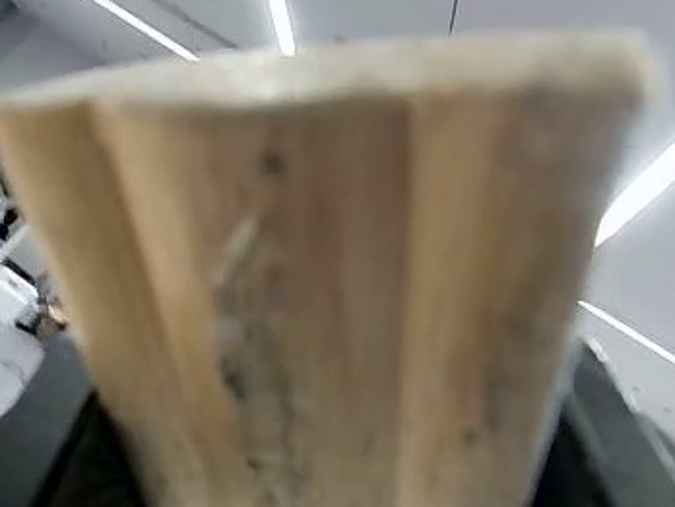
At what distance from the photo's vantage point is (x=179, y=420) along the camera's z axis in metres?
0.061

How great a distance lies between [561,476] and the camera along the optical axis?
62 mm

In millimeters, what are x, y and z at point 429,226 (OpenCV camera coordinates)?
(8, -2, 49)

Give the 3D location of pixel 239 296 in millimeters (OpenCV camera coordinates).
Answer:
(-9, 4, 53)

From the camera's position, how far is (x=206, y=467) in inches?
2.50

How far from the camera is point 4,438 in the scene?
2.37 inches

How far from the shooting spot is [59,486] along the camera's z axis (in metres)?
0.057

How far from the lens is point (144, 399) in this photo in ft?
0.201

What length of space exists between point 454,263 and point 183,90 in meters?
0.027

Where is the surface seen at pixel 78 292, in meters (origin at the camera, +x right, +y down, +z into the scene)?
(-0.026, 0.004, 0.058)

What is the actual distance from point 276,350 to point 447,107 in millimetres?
27

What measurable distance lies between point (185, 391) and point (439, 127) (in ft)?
0.118

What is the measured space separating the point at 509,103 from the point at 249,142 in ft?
0.066

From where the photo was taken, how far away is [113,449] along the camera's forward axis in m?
0.065

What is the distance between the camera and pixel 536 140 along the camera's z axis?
0.046m

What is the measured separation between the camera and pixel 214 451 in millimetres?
62
